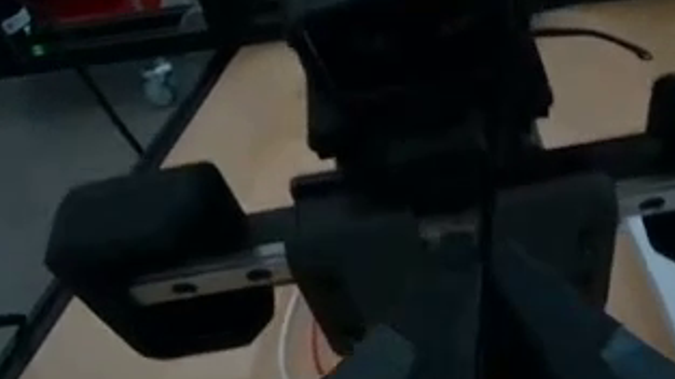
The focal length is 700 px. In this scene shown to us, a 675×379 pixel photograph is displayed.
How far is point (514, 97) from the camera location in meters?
0.17

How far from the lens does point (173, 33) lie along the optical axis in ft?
2.06

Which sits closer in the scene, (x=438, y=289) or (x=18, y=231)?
(x=438, y=289)

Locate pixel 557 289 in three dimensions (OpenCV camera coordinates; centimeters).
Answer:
(2.7, 1.2, 8.3)

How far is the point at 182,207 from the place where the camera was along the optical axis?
0.553 feet

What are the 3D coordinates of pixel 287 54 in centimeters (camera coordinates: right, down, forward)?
(-4.0, -11.3, 58.8)

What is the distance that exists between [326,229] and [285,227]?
26mm

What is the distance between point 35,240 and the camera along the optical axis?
5.969 feet

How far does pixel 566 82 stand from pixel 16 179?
1965mm

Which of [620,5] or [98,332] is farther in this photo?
[620,5]

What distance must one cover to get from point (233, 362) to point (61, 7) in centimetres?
219.9

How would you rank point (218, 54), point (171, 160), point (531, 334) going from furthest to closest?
1. point (218, 54)
2. point (171, 160)
3. point (531, 334)

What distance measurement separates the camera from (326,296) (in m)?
0.17

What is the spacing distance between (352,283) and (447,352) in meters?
0.10

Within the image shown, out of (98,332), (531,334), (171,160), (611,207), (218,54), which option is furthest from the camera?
(218,54)

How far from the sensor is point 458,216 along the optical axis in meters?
0.16

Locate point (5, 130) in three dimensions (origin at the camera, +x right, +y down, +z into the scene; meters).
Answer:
(-1.080, -0.199, 2.396)

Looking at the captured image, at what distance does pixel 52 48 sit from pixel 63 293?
36.1 centimetres

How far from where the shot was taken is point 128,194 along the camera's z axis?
0.18 meters

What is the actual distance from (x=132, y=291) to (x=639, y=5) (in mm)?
475

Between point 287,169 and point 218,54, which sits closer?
point 287,169

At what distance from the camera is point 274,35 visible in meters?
0.61

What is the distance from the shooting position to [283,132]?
0.49 meters
